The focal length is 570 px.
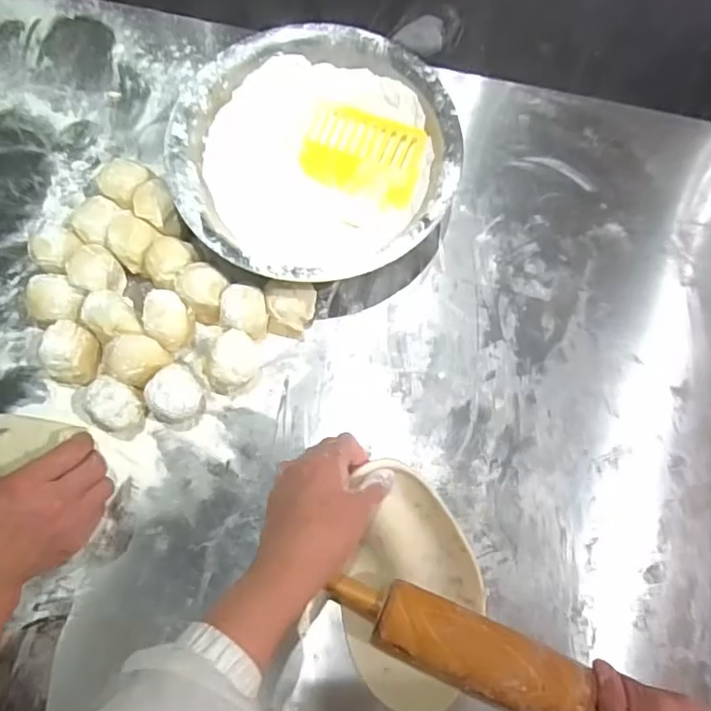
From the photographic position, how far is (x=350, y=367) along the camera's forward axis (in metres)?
0.573

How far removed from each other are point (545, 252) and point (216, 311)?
0.354 m

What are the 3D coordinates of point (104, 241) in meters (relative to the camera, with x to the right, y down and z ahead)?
(-0.251, -0.115, 0.565)

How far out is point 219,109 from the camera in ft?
1.953

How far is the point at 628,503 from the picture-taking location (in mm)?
543

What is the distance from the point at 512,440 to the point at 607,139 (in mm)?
370

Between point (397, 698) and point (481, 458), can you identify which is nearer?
point (397, 698)

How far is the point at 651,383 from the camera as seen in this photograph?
22.77 inches

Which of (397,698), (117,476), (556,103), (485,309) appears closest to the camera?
(397,698)

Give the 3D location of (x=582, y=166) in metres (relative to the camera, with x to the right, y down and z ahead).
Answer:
(0.256, -0.213, 0.647)

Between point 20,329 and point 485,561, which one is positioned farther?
point 20,329

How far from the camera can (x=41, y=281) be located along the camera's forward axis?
1.775 ft

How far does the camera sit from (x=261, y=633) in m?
0.349

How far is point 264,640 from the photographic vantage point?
0.348 m

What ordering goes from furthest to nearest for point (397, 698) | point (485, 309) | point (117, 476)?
1. point (485, 309)
2. point (117, 476)
3. point (397, 698)

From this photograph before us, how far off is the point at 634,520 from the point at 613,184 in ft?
1.180

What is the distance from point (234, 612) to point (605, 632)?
0.348 metres

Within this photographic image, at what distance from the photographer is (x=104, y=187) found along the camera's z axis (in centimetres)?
58.0

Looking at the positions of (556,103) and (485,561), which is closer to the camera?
(485,561)

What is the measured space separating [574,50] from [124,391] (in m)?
1.689

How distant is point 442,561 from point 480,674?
0.311ft

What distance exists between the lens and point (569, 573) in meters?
0.521

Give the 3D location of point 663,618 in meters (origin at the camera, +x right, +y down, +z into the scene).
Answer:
(0.277, 0.237, 0.512)
